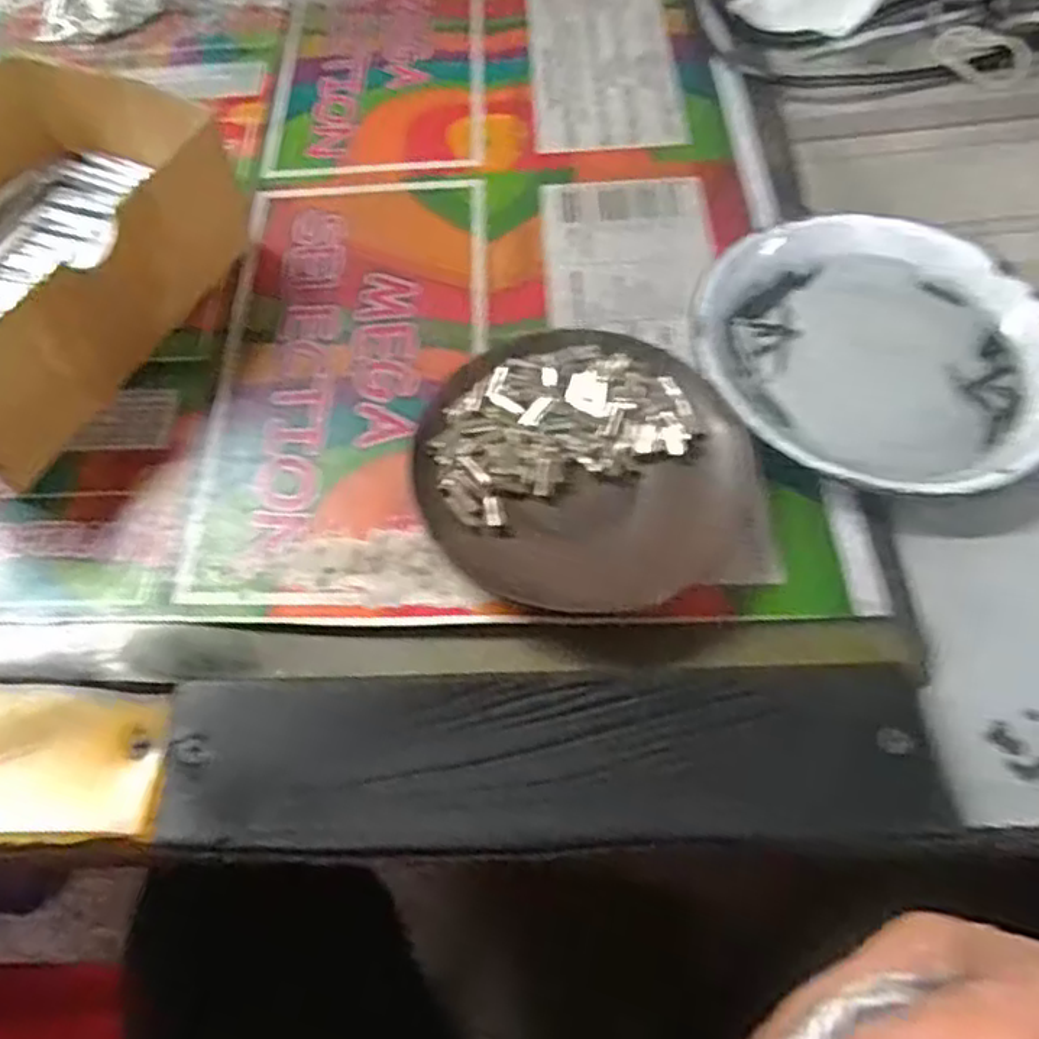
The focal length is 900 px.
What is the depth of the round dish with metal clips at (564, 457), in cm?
32.3
